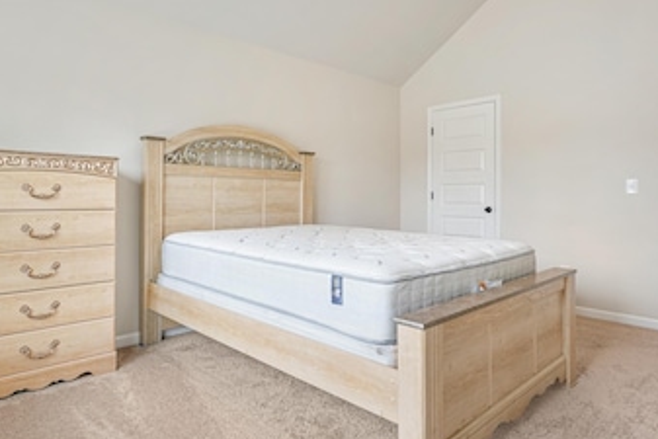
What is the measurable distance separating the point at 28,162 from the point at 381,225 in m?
3.33

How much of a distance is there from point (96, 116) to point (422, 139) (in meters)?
3.15

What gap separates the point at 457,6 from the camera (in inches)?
162

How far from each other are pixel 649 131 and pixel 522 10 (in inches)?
57.1

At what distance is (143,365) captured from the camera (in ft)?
8.67

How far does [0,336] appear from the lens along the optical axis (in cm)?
213

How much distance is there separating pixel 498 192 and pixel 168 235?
2.90 meters

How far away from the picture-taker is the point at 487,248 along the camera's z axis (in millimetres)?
2207

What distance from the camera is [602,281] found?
12.4 ft

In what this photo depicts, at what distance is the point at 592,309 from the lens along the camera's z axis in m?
3.83

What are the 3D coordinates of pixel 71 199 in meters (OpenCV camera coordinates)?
(-1.31, -0.11, 2.30)

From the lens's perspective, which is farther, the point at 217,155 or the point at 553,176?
the point at 553,176

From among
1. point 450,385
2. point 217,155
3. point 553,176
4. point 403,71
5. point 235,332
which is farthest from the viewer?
point 403,71

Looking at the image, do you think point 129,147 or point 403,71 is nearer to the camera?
point 129,147

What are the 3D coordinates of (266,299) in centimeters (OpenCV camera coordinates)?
(-29, 35, 209)

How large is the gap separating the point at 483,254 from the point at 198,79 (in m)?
2.32

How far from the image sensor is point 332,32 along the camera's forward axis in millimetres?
3787

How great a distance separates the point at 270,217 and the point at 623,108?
2.84 m

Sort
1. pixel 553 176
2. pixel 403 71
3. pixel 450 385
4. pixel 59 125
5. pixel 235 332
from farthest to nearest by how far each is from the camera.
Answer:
1. pixel 403 71
2. pixel 553 176
3. pixel 59 125
4. pixel 235 332
5. pixel 450 385

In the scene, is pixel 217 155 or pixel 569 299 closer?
pixel 569 299

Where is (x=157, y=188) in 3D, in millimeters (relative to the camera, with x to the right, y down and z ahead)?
(-1116, -213, 2938)

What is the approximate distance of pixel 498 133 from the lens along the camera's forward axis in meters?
4.24

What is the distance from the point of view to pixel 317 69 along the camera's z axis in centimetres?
410
